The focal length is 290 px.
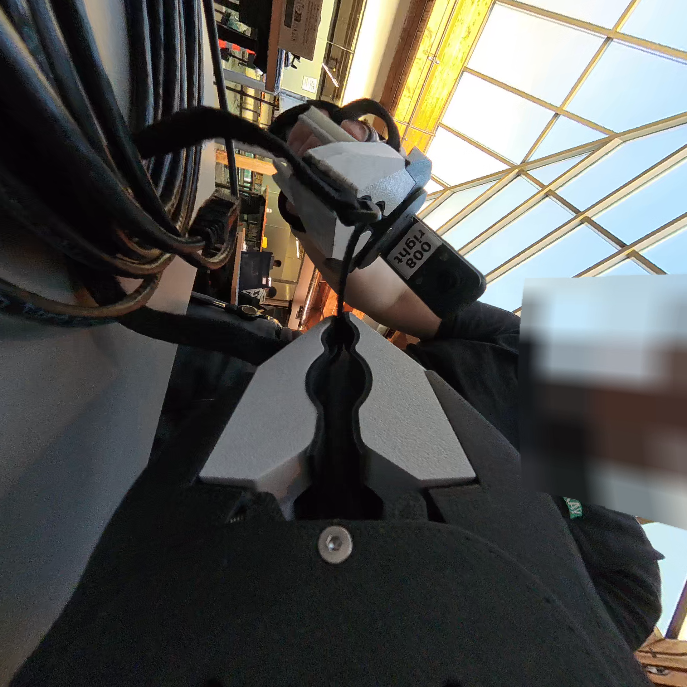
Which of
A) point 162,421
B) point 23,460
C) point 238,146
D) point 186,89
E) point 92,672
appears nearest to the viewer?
point 92,672

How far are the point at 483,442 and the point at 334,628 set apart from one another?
5.0 centimetres

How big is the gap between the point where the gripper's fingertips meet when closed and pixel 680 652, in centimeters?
343.0

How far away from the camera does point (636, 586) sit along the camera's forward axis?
0.918 feet

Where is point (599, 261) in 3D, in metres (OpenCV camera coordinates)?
(3.311, -1.064, 3.733)

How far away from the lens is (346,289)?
1.421 feet

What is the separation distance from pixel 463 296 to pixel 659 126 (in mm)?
5818

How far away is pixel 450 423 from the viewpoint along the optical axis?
77 mm

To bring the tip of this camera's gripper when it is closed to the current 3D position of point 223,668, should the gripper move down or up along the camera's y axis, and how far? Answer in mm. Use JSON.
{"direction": "down", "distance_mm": 57}

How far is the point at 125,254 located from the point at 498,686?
0.405 feet

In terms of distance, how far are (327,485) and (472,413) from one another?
23.4cm

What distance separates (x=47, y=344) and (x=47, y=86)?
7.4cm

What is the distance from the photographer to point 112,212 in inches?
2.42

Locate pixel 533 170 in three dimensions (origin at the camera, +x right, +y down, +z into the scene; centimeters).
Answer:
(319.0, -290.8, 483.5)

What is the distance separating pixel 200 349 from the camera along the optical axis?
299 mm

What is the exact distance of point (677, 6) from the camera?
131.01 inches

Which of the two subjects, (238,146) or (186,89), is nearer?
(186,89)

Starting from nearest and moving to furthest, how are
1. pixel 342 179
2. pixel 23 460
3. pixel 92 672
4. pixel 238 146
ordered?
pixel 92 672 < pixel 23 460 < pixel 342 179 < pixel 238 146

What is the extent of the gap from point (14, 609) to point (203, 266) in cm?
12.3

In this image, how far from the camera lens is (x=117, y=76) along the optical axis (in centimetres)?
11.5

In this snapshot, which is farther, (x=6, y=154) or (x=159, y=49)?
(x=159, y=49)

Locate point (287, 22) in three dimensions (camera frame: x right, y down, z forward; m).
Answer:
(-0.190, -1.096, 0.984)

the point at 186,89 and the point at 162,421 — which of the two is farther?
the point at 162,421

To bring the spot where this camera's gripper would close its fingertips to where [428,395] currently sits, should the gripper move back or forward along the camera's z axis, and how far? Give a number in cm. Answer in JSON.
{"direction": "back", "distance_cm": 6.7}

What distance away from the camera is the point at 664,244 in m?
3.38

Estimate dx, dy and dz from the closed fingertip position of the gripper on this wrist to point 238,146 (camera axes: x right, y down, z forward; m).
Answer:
(-1.180, -2.188, 3.076)

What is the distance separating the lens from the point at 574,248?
13.121 ft
